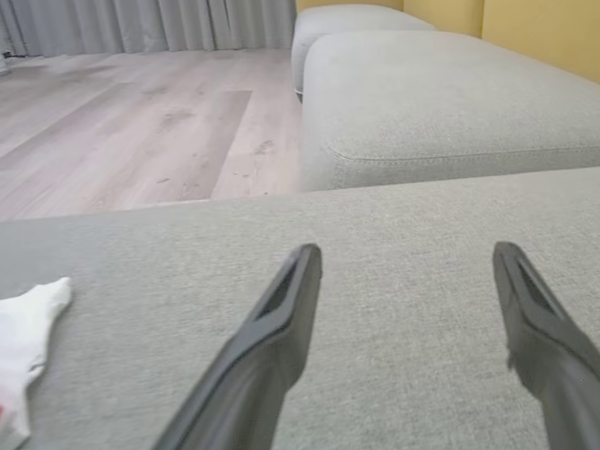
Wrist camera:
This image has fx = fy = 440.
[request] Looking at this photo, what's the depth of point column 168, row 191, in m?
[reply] 1.29
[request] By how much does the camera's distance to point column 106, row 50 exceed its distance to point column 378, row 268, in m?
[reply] 3.22
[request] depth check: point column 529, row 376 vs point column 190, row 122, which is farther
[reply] point column 190, row 122
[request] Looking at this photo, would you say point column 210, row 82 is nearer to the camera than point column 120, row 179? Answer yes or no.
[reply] no
